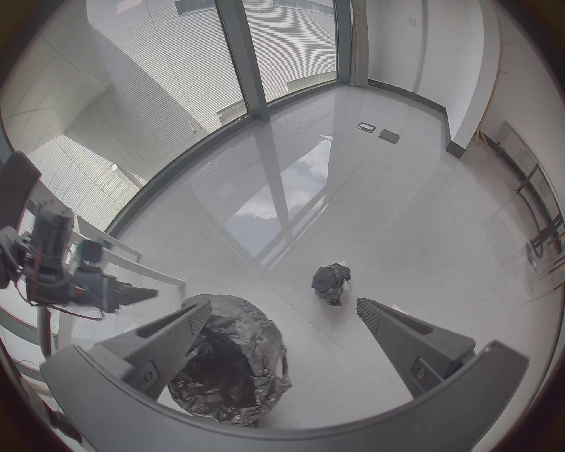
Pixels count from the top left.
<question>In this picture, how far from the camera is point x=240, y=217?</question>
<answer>62.0 cm</answer>
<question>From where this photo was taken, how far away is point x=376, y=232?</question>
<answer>50.2 cm</answer>
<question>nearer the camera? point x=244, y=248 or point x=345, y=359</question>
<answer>point x=345, y=359</answer>
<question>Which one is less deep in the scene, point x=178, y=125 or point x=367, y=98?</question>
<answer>point x=178, y=125</answer>
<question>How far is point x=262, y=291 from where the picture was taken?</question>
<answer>46.5 cm</answer>
